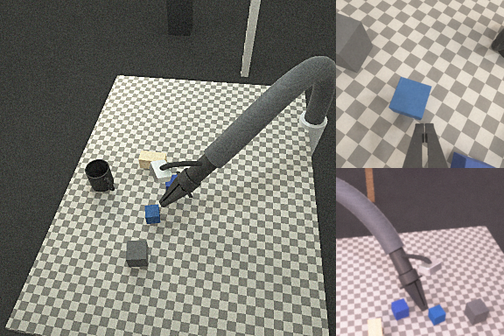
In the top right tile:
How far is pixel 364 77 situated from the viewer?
0.199m

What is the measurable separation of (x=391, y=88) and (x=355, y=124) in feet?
0.220

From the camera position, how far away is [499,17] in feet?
0.829

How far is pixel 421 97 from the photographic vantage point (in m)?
0.151

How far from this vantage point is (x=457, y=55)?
0.719 ft

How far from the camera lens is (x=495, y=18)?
25.1cm

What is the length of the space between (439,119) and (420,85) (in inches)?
2.43

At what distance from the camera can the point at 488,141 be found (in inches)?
6.91

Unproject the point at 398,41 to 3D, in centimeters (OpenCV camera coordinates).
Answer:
(-3.7, -7.3, 22.3)

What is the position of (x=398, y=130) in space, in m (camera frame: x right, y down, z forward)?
(-0.029, 0.063, 0.175)

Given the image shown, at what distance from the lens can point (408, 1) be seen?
0.254 m

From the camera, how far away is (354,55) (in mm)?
178

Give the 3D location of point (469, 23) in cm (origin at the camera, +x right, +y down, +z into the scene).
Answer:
(9.4, -11.4, 24.4)

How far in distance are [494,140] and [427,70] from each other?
13.9 cm

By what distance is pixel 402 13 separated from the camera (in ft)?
0.798
